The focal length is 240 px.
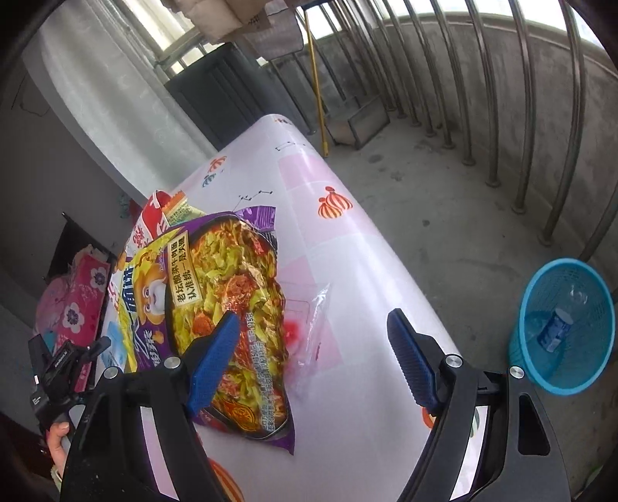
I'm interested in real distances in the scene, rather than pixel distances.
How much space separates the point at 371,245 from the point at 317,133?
1424 mm

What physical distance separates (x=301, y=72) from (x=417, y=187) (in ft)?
3.372

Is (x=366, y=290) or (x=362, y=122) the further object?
(x=362, y=122)

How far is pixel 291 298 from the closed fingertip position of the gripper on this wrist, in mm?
27

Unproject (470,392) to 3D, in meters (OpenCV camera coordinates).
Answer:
(0.049, 0.043, 0.053)

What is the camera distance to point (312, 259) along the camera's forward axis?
0.161 metres

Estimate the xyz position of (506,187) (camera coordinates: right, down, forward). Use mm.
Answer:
(645, -226, 584)

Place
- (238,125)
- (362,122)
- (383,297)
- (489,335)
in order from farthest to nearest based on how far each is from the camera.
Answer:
(362,122) > (238,125) > (489,335) > (383,297)

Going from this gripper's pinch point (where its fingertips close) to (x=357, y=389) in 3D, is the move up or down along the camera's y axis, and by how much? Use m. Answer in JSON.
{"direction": "down", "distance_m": 0.029}

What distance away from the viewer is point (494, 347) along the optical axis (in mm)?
389

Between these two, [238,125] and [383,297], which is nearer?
[383,297]

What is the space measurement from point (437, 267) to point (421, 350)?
22.68 inches

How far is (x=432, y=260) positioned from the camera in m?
0.594

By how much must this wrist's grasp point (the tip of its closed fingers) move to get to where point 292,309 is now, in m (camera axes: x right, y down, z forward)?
(-0.015, -0.002, 0.014)

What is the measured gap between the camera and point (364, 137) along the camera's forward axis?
1.055 metres

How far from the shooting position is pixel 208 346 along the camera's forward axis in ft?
0.257

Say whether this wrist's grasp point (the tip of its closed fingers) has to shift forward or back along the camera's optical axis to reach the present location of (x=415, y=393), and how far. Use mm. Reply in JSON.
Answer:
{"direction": "back", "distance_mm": 59}

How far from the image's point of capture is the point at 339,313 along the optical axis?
0.425ft

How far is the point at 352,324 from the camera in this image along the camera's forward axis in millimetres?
123

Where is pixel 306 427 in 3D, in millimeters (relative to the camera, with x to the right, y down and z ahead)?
(-5, 88, 97)

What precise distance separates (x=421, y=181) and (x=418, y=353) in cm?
83.4

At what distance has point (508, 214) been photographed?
539 mm

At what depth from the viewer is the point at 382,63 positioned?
86.5cm

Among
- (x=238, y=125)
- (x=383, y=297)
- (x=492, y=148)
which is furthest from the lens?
(x=238, y=125)

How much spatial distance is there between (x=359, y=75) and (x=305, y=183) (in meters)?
1.438

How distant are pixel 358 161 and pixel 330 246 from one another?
0.957 metres

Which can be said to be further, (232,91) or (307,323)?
(232,91)
